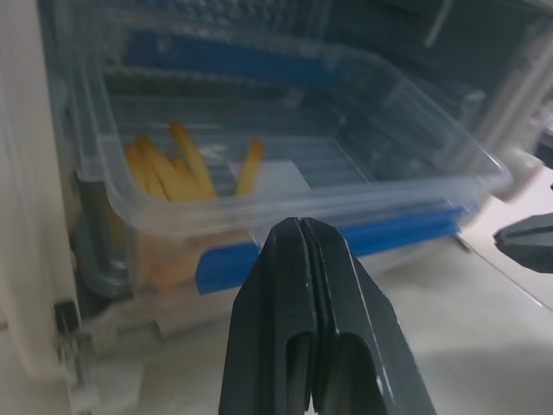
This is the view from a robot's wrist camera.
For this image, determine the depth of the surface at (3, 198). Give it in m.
The depth is 0.092m.

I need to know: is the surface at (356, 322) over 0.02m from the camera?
yes

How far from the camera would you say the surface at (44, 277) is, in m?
About 0.111m from the camera.

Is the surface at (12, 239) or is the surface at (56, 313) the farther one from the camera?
The surface at (56, 313) is further.

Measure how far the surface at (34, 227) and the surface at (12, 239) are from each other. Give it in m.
Just about 0.007m.

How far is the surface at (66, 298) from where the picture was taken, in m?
It's roughly 0.120m from the lens.

